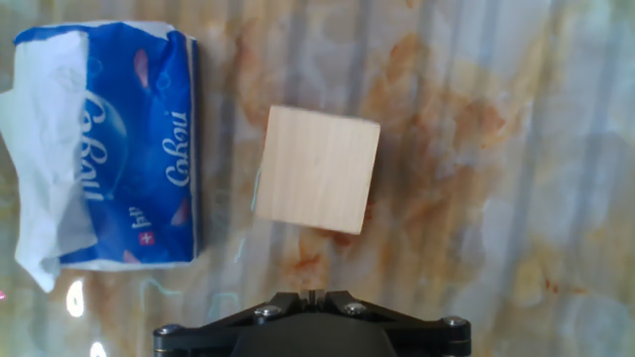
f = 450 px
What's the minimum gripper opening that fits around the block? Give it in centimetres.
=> 5.8 centimetres
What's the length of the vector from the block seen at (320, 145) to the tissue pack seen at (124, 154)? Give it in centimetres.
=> 11.4 centimetres
